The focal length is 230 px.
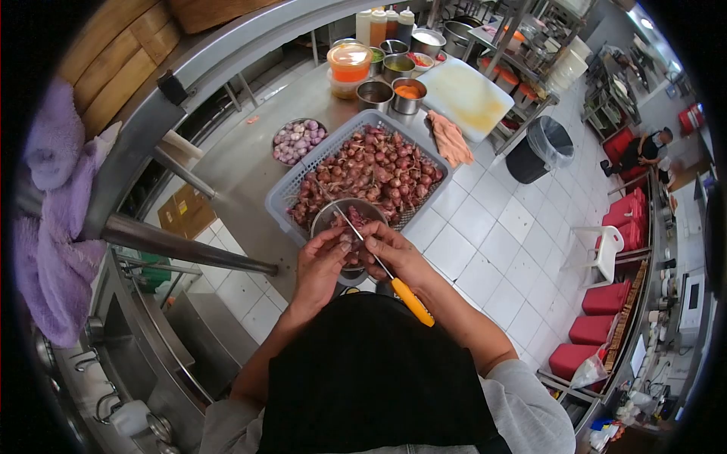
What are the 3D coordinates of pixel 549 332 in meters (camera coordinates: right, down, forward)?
(1.377, 0.707, 1.257)

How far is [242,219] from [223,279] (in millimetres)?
994

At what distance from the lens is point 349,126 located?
577 millimetres

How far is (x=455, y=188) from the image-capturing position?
5.086 feet

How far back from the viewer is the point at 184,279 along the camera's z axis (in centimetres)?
124.0

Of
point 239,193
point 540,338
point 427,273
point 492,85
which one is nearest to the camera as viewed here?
point 427,273

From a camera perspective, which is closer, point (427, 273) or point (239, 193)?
point (427, 273)

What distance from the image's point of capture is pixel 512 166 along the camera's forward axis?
61.50 inches

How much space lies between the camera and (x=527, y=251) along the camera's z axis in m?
1.443

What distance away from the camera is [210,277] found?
1.327 meters

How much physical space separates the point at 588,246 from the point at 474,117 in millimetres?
1831

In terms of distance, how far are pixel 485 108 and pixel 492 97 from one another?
3.58 inches

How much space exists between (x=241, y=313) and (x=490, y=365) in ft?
4.768

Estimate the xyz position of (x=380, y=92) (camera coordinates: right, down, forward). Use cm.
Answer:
(3.8, -45.5, 61.8)

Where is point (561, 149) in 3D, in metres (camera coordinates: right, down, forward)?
(1.435, -0.666, 1.169)

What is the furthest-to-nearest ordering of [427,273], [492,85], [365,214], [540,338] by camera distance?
[540,338] → [492,85] → [365,214] → [427,273]

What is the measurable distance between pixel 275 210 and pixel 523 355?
1.820 m

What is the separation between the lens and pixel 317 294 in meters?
0.357

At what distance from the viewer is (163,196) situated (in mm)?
1344

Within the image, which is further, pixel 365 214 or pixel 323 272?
pixel 365 214

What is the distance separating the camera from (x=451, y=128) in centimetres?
66.2

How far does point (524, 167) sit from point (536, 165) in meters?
0.114

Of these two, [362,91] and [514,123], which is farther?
[514,123]
